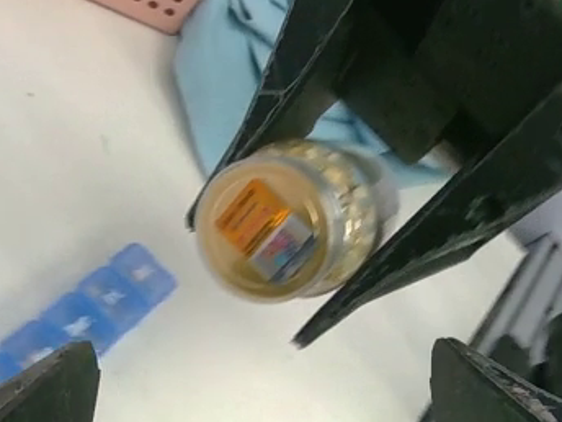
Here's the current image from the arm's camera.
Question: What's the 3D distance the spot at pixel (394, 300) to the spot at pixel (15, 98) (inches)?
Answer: 13.1 in

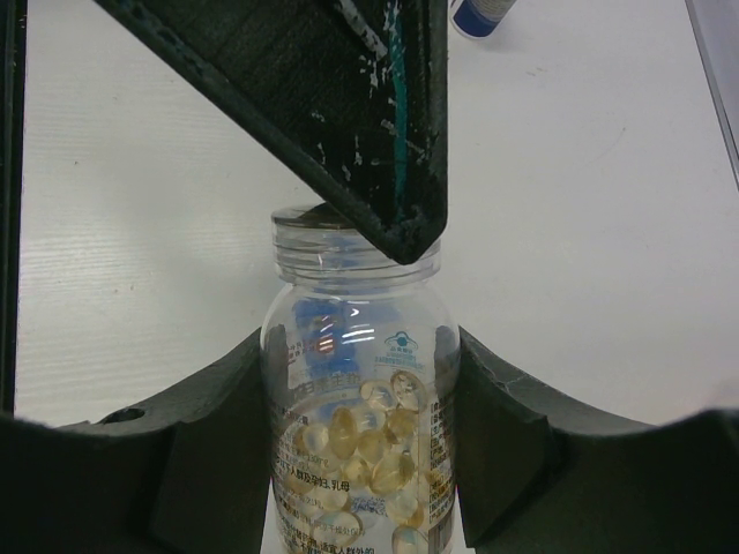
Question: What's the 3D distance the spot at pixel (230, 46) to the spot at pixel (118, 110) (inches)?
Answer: 13.0 in

